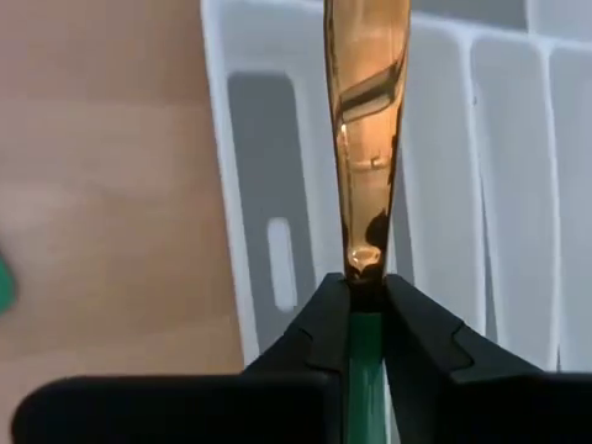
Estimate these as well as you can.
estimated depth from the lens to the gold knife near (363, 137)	8.6 centimeters
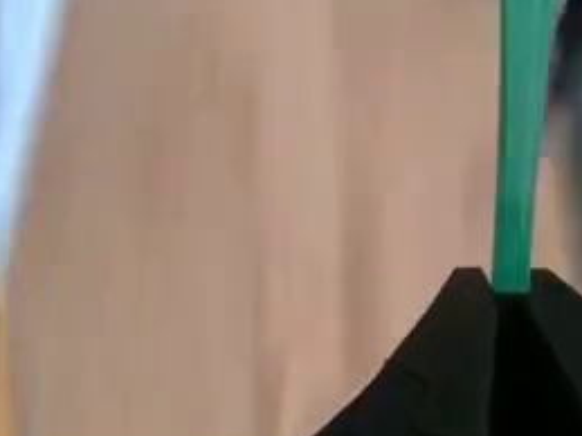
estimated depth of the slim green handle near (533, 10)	8.3 centimeters
